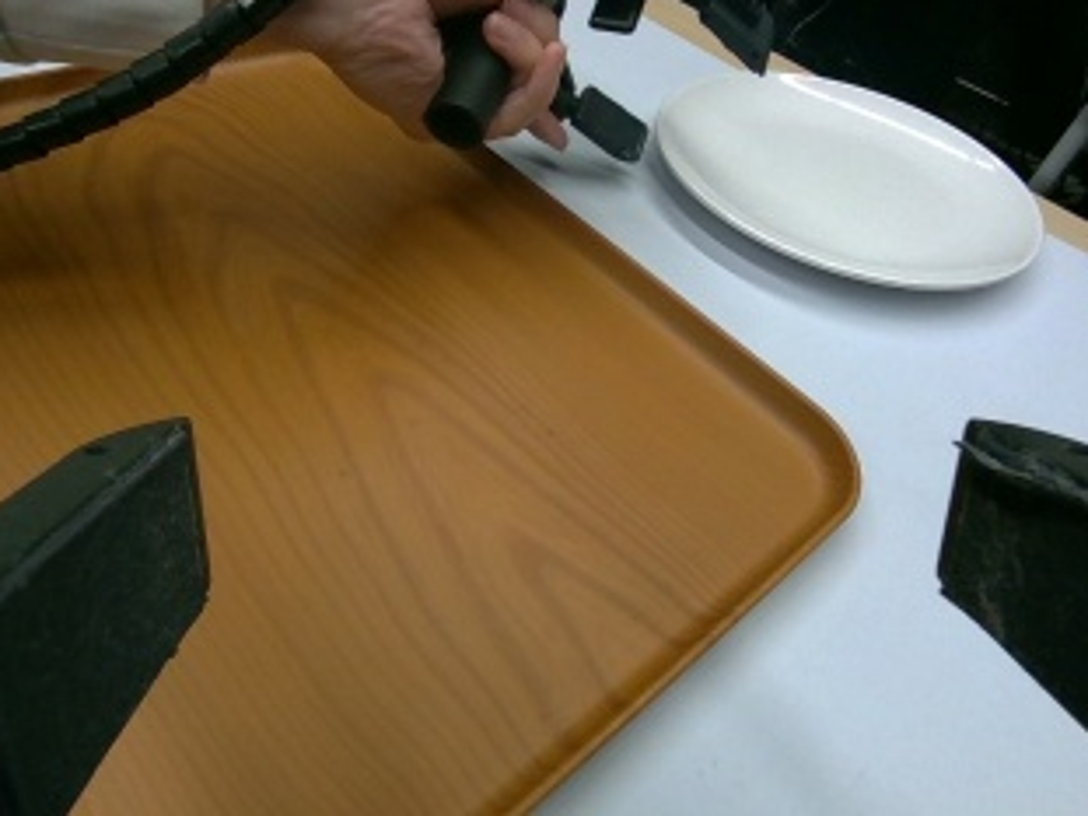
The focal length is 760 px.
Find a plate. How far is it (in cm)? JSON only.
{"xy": [837, 176], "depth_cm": 41.1}
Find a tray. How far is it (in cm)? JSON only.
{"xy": [526, 481], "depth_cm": 24.9}
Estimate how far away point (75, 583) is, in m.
0.07
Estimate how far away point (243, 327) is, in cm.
27.8
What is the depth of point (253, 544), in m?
0.22
